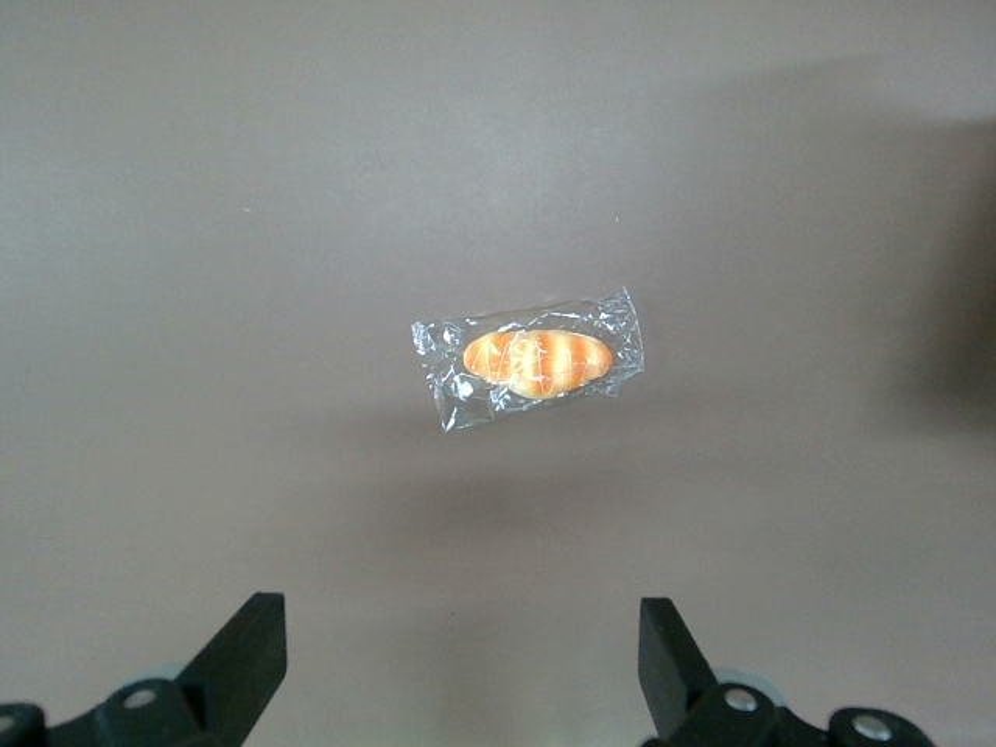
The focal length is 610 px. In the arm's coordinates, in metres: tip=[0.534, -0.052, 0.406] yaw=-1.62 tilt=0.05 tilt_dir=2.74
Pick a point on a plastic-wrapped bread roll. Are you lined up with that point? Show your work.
Plastic-wrapped bread roll: at (540, 364)
Where the gripper would land: (494, 346)
Error right in the image: about 0.041 m
Error up in the image: about -0.015 m
Image right, in the arm's axes = (cos(yaw), sin(yaw)) = (cos(-1.62), sin(-1.62)) = (-0.049, -0.999)
Image up, in the arm's axes = (-sin(yaw), cos(yaw)) = (0.999, -0.049)
Move = error right * image right + error up * image up = 0.041 * (-0.049, -0.999) + (-0.015) * (0.999, -0.049) = (-0.017, -0.040) m
Goal = tip + move = (0.534, -0.052) + (-0.017, -0.040) = (0.517, -0.092) m
Length of the move = sqrt((-0.017)^2 + (-0.040)^2) = 0.043 m
Lined up (within 0.02 m)? 0.043 >= 0.02, so no
